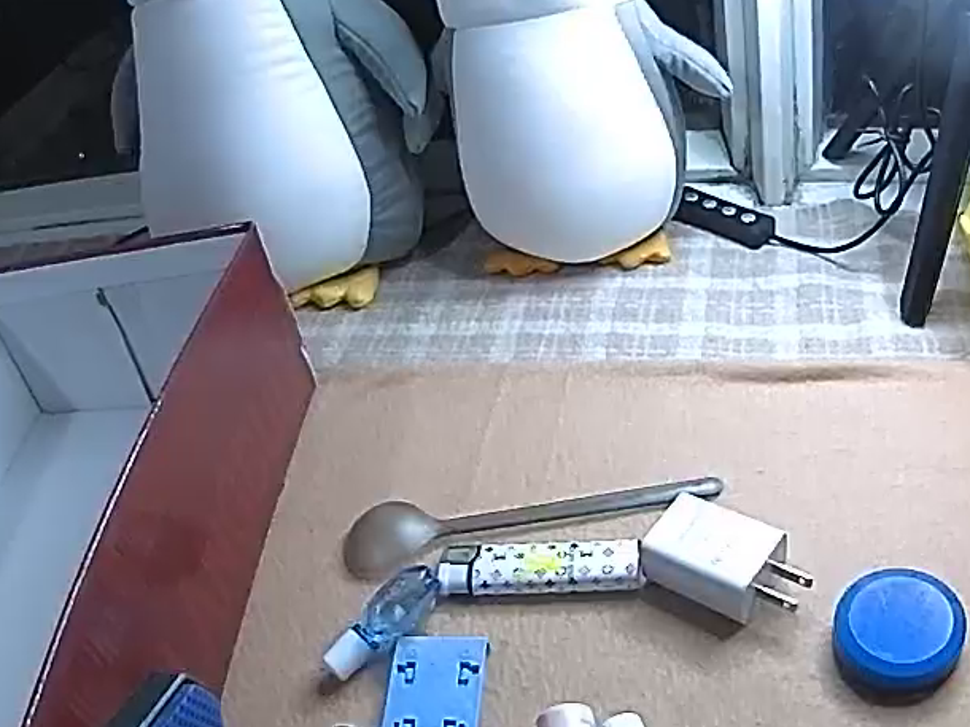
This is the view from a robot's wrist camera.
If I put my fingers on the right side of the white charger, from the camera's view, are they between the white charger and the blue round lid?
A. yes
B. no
A
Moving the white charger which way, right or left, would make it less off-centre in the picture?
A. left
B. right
A
